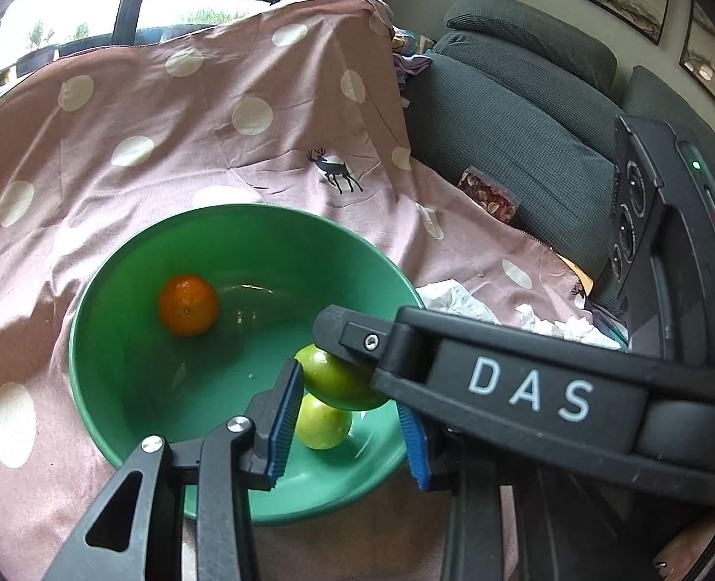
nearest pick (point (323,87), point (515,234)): point (323,87)
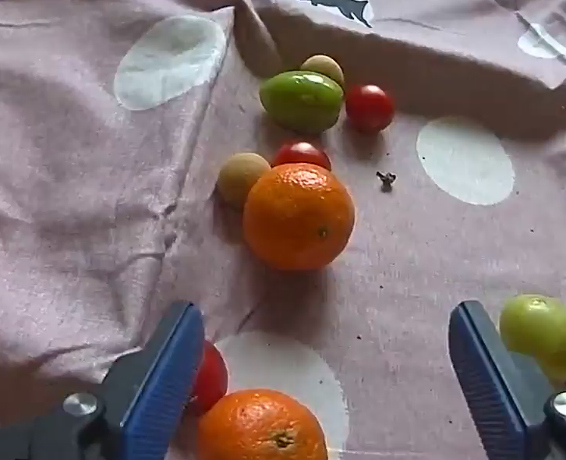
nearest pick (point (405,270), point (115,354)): point (115,354)
